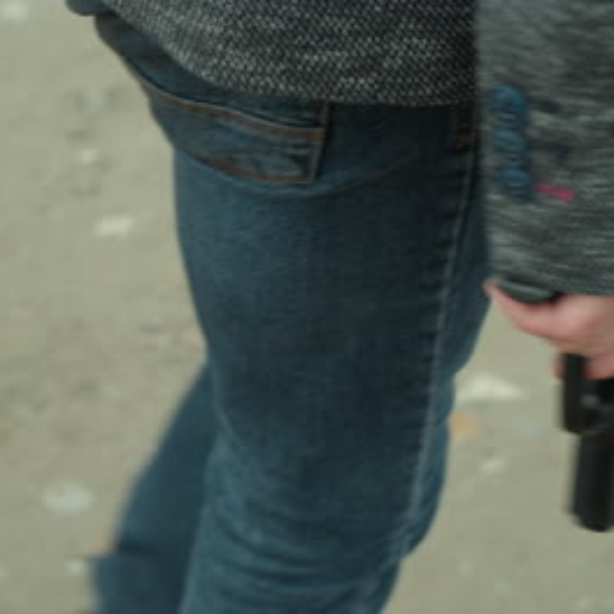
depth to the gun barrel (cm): 125
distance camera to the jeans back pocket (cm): 111
